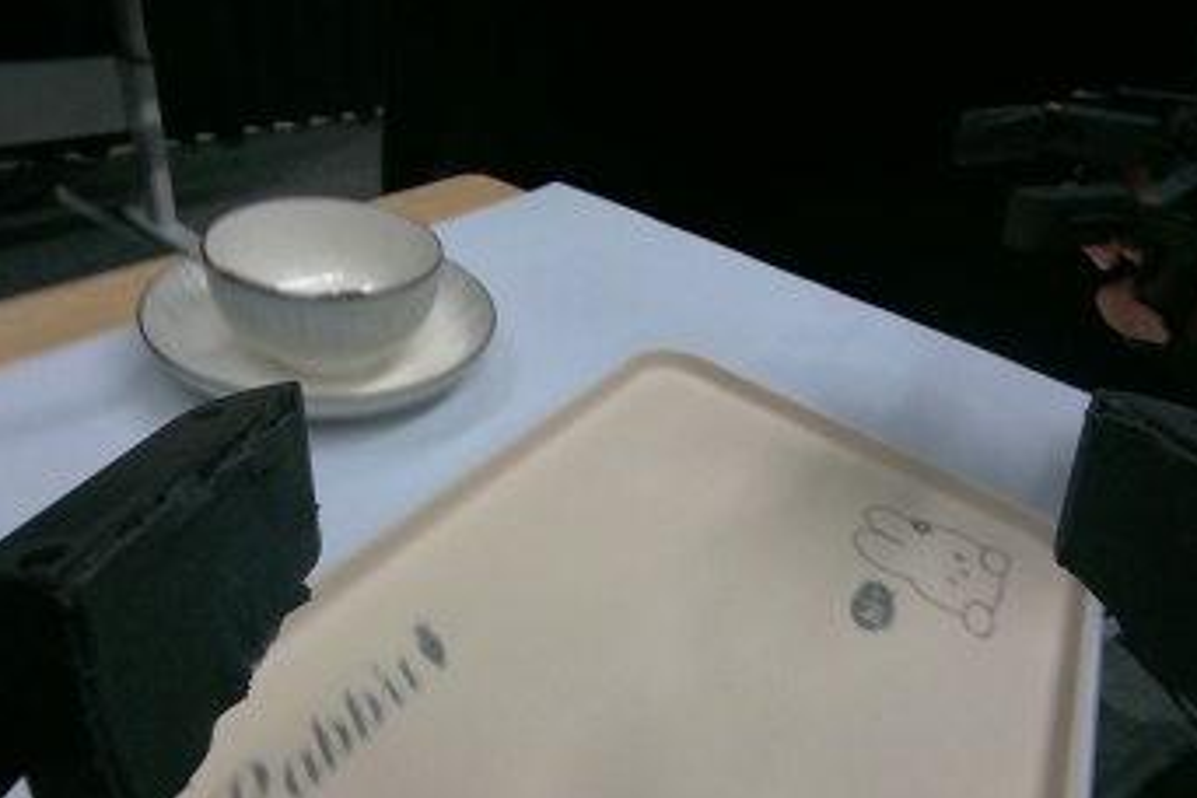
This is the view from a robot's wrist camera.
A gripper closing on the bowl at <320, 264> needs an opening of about 10 centimeters.
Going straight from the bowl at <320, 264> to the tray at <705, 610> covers 28 centimeters.
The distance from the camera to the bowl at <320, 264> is 42 centimeters.
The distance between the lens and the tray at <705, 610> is 32 centimeters.
